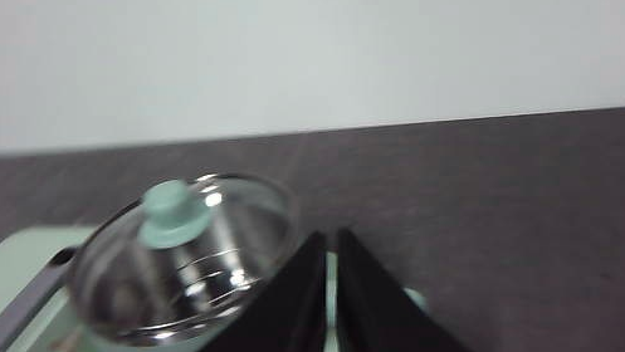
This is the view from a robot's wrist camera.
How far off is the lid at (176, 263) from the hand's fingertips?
28.4 centimetres
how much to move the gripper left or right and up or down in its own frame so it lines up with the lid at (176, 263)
10.1 centimetres left, 15.8 centimetres down
